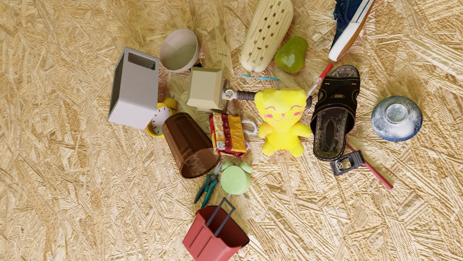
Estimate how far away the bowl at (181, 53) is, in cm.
111.5
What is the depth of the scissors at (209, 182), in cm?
98.3
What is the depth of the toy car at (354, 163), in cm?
81.5
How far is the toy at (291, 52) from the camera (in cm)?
94.3
